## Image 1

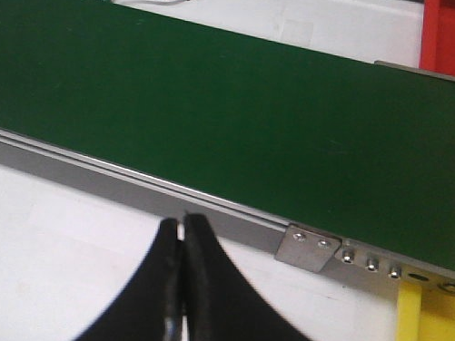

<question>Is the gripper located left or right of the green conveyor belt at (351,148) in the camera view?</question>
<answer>left</answer>
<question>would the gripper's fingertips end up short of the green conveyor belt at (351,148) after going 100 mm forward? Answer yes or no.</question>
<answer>yes</answer>
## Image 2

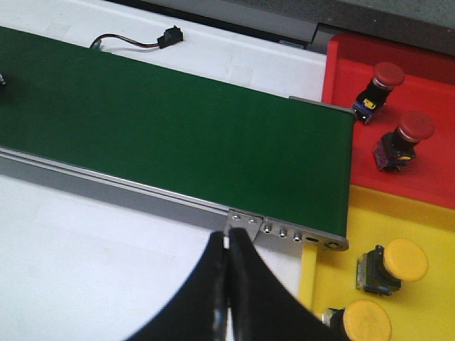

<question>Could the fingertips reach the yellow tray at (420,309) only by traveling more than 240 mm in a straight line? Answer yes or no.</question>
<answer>yes</answer>
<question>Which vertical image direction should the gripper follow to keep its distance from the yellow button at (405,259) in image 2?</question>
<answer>up</answer>
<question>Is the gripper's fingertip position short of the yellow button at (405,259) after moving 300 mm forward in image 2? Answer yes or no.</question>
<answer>no</answer>
